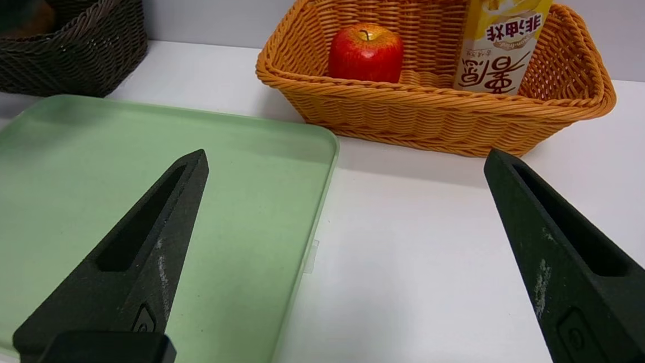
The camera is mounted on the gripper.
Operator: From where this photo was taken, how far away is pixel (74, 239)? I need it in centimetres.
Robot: 32 cm
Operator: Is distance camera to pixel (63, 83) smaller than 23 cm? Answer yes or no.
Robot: No
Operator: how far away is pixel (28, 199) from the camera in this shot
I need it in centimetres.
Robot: 35 cm
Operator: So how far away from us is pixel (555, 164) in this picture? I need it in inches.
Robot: 15 in
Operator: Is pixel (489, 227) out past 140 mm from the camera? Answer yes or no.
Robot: Yes
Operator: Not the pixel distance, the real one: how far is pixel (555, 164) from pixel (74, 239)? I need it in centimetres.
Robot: 46 cm
